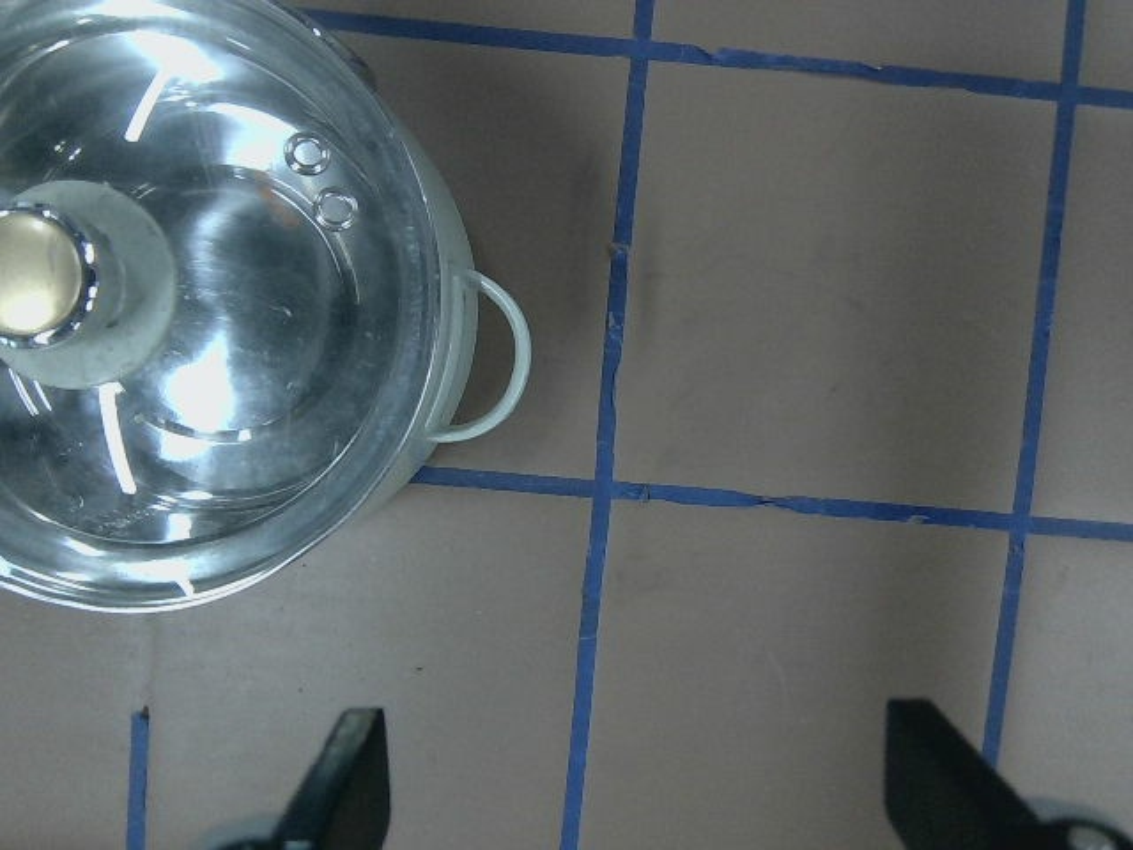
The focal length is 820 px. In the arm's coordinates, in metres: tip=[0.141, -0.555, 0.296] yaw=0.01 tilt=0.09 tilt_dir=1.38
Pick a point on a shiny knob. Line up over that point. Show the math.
Shiny knob: at (41, 257)
Spot straight below the gripper: (585, 525)
Offset right in the picture ≈ -0.172 m
Offset up in the picture ≈ 0.113 m
Picture right, in the arm's axes = (cos(yaw), sin(yaw)) = (cos(0.01), sin(0.01)) = (1.000, 0.010)
Picture up, in the arm's axes = (-sin(yaw), cos(yaw)) = (-0.010, 1.000)
Move = offset right × picture right + offset up × picture up = -0.172 × (1.000, 0.010) + 0.113 × (-0.010, 1.000) = (-0.173, 0.111) m
Target = tip + move = (0.141, -0.555) + (-0.173, 0.111) = (-0.032, -0.444) m
Distance to move = √((-0.173)² + 0.111²) = 0.206 m
Lined up to begin with (within 0.02 m)? 0.206 ≥ 0.02, so no
